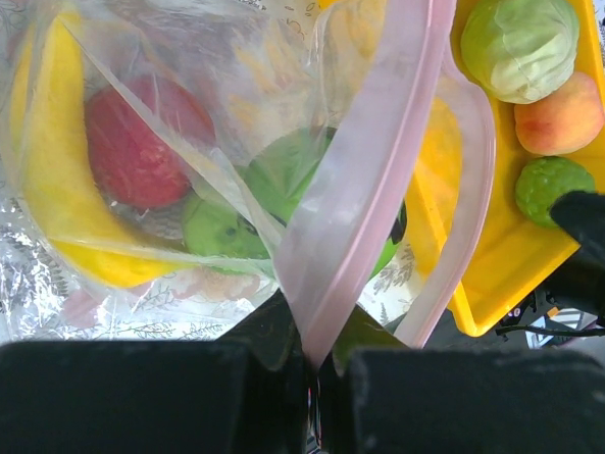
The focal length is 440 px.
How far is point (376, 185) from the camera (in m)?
0.097
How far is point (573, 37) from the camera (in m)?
0.341
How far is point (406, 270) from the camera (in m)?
0.413
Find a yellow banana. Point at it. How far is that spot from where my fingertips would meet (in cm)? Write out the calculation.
Where the fingertips would meet: at (313, 269), depth ~ 14.9 cm
Yellow banana: at (69, 211), depth ~ 22.9 cm
Forward = object depth - fingertip depth = 22.9 - 14.9 = 8.0 cm
Right of the fingertips ~ -12.9 cm
Down from the fingertips ~ -2.0 cm
Distance = sqrt(forward**2 + right**2 + down**2) = sqrt(8.0**2 + (-12.9)**2 + (-2.0)**2) = 15.3 cm
